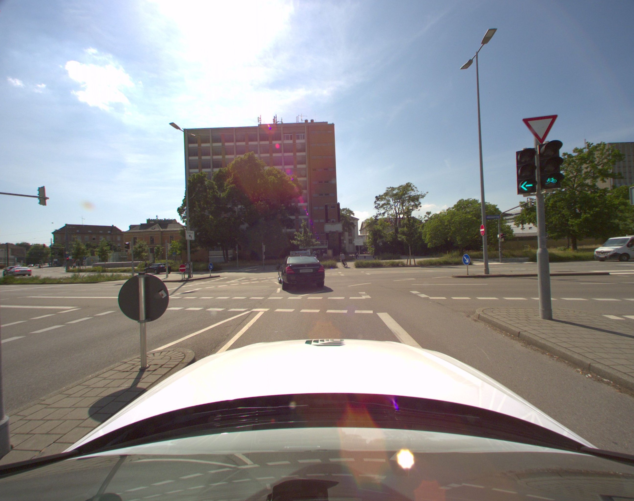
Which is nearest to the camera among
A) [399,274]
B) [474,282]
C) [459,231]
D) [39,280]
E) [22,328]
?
[22,328]

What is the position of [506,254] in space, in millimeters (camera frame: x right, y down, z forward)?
(24384, 628, 31229)

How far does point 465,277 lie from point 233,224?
34312 millimetres

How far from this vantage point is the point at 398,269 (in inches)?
859

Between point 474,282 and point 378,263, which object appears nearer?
point 474,282

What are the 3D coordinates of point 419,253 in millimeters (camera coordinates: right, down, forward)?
(18540, 799, 45053)

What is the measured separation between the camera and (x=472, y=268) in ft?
64.3

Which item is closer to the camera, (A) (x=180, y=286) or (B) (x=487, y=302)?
(B) (x=487, y=302)

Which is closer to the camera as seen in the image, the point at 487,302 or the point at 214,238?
the point at 487,302

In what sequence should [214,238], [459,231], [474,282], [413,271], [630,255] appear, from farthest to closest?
[214,238], [459,231], [630,255], [413,271], [474,282]

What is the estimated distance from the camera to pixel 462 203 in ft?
105

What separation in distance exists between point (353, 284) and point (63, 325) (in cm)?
963

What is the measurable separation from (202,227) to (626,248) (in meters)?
55.2

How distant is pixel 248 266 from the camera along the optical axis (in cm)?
3838

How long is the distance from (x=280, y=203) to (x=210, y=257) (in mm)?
23121

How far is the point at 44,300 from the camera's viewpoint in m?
10.7

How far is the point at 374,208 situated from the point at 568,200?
1262 inches

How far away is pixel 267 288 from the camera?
11008 mm

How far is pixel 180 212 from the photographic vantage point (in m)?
39.6

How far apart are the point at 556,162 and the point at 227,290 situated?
11.4 metres

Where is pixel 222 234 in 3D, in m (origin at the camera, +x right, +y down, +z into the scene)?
(-15.37, -2.22, 36.89)

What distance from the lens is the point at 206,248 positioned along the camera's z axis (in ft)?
151

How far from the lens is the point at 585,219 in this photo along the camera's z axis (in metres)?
29.4
